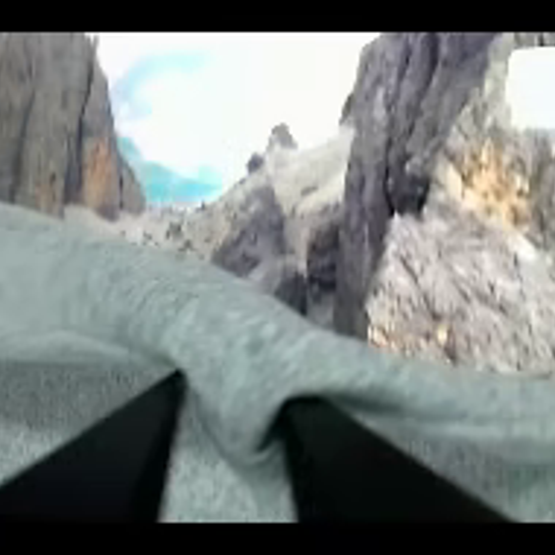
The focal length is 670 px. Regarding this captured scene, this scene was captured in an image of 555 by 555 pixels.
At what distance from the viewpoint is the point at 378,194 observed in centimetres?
39.5

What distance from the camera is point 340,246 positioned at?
40.2cm

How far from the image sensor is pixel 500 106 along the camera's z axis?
374mm

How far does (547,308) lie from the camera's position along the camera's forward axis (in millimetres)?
357

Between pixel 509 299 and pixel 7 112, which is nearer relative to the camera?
pixel 509 299

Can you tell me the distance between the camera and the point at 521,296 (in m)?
0.362

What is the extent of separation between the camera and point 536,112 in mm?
368

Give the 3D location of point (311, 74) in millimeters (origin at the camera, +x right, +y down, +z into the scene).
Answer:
(20, -123, 417)

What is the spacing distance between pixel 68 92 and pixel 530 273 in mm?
338

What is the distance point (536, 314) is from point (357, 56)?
17.9cm

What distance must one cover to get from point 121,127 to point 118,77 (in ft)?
0.118

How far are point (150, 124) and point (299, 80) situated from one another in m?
0.108

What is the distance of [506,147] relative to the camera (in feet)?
1.219

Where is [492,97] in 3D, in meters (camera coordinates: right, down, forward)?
(0.115, -0.096, 0.376)

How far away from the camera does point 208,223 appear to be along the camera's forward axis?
43.7 cm

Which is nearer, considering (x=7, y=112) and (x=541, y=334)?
(x=541, y=334)

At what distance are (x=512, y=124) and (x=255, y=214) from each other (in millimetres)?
153

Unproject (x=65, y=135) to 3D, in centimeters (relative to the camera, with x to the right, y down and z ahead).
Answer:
(-15.5, -10.4, 48.5)

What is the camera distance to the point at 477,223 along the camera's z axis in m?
0.373

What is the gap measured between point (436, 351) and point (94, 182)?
0.263 metres
